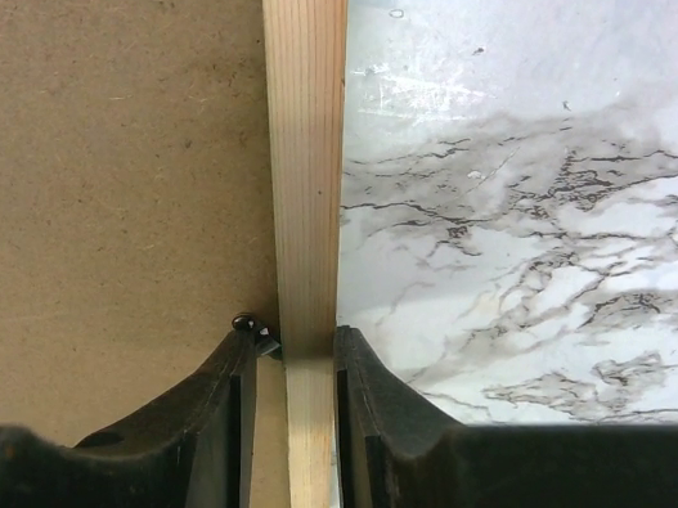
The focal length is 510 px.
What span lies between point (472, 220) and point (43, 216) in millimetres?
114

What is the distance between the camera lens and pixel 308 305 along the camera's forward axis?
0.14m

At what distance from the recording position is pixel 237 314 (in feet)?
0.47

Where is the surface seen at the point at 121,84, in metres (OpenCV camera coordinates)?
(-0.046, -0.036, 0.106)

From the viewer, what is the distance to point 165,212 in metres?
0.12

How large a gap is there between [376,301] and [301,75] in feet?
0.26

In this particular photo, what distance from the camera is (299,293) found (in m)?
0.14

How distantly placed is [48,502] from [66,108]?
0.10 m

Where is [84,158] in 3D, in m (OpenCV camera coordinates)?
(-0.059, -0.022, 0.115)

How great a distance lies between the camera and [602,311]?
6.81 inches

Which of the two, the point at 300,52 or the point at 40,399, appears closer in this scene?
the point at 300,52

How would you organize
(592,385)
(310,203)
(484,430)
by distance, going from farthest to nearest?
(592,385) > (310,203) > (484,430)

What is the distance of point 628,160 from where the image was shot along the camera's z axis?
14.0 centimetres

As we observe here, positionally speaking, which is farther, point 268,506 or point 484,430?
point 268,506

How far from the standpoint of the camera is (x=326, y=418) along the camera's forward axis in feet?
0.55

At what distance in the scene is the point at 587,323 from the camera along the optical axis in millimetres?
176

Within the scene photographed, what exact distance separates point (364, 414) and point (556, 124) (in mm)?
92

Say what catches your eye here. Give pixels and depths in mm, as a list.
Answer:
- small clip (252,327): 144 mm
